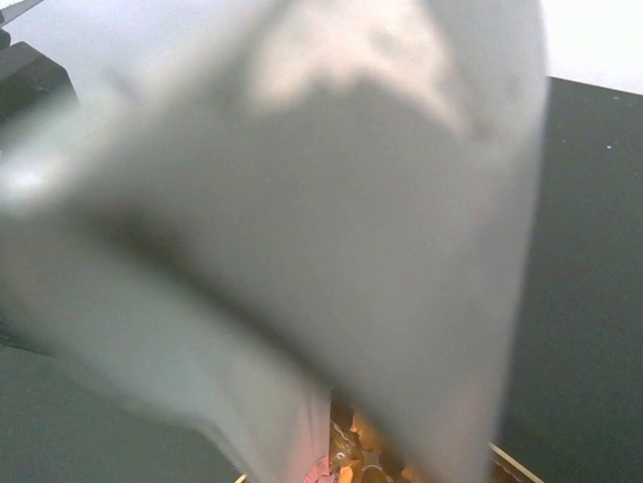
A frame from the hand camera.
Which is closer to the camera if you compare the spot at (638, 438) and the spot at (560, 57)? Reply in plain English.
The closer one is the spot at (638, 438).
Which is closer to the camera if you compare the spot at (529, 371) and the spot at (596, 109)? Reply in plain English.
The closer one is the spot at (529, 371).
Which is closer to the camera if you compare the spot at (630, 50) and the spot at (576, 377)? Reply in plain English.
The closer one is the spot at (576, 377).
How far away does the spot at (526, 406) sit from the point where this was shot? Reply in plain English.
The spot at (526, 406) sits about 27 cm away.
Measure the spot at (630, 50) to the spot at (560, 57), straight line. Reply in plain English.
Approximately 8 cm.
